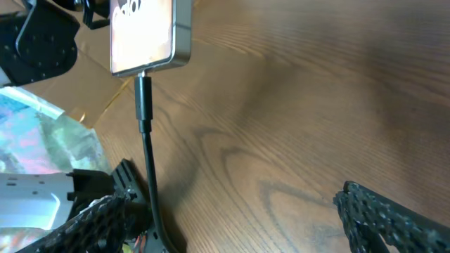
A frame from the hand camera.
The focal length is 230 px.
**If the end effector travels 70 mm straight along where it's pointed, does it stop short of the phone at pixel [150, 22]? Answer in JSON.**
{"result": false}

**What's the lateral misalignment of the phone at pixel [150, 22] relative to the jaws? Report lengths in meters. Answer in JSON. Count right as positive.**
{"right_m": -0.031}

